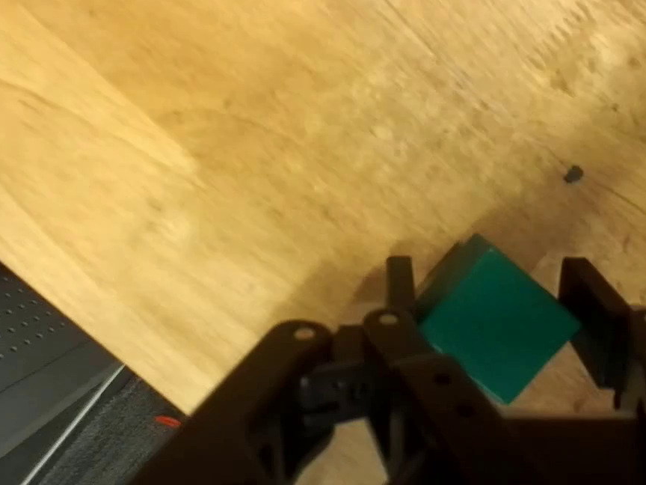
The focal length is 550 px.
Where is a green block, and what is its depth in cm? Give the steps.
Pixel: (496, 322)
Opposite edges: (434, 270), (544, 365)
Apparent size = √((544 − 434)² + (365 − 270)²) = 145 px
Physical size ≈ 4.3 cm
Depth = focal length × physical size ÷ apparent size = 550 × 4.3 ÷ 145 = 16.3 cm
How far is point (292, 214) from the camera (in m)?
0.18
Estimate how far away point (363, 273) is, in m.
0.18
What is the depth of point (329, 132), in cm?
17.9
